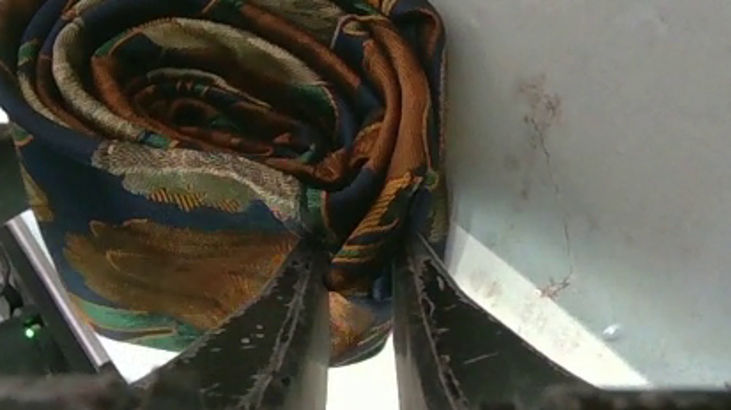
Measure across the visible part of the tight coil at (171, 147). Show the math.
True span: about 7.4 cm
Edge pixels: (16, 147), (441, 147)
Span in pixels = 441 - 16 = 425 px
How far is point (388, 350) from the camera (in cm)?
18.9
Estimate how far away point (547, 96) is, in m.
0.128
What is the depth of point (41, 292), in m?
0.456
